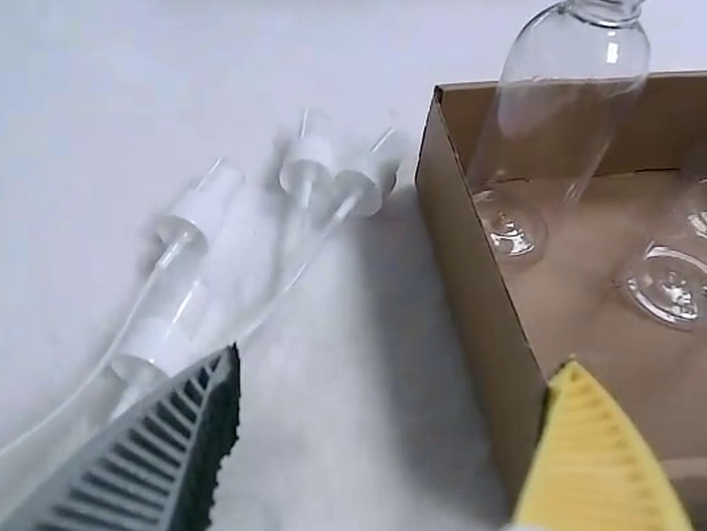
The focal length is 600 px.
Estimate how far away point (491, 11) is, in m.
0.379
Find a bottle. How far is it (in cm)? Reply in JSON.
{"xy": [576, 69], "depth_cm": 18.3}
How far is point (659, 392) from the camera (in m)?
0.210
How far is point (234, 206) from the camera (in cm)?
26.5
